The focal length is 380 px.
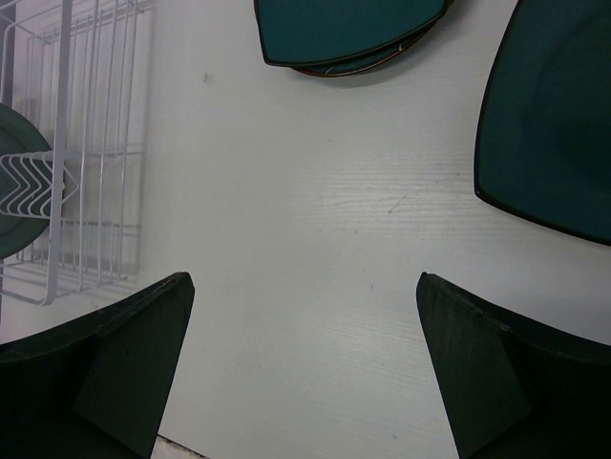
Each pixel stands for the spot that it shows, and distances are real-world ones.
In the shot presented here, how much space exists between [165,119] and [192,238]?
6.21 inches

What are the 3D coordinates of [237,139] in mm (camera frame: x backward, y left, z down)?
(-414, 71, -98)

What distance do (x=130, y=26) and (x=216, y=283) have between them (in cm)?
37.7

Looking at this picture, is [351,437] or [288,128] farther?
[288,128]

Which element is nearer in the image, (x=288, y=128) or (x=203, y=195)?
(x=288, y=128)

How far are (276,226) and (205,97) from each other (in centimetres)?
18.2

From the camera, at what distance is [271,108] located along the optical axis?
1.287ft

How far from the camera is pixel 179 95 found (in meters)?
0.461

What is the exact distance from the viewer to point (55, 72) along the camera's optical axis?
1.969 feet

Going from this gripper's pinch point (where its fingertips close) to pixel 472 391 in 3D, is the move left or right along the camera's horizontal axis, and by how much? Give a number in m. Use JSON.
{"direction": "right", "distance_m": 0.045}

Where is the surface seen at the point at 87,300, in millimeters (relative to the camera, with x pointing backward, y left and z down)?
(-545, 314, 106)

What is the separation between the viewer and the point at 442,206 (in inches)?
12.04

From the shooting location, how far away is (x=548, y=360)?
0.219ft

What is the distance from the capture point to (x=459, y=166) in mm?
300

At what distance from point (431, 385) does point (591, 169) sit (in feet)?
0.644

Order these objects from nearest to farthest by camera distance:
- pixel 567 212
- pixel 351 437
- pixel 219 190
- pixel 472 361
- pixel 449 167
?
pixel 472 361 → pixel 567 212 → pixel 449 167 → pixel 351 437 → pixel 219 190

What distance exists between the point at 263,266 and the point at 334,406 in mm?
151

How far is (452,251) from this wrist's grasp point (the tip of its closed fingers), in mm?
194

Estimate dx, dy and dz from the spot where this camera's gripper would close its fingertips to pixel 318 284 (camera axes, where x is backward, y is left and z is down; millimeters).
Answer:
(-211, -15, 33)

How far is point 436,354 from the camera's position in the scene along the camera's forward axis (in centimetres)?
12.5

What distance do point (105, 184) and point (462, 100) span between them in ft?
1.542

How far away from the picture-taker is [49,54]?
0.612 meters

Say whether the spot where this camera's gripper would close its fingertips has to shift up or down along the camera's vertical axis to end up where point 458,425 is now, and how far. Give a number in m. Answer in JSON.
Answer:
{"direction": "down", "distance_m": 0.036}

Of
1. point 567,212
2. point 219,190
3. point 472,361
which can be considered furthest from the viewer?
point 219,190

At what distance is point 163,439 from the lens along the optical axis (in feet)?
1.512

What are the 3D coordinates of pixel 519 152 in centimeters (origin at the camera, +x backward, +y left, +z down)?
(-25.0, -14.6, -5.1)

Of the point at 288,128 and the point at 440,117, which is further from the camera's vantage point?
the point at 288,128
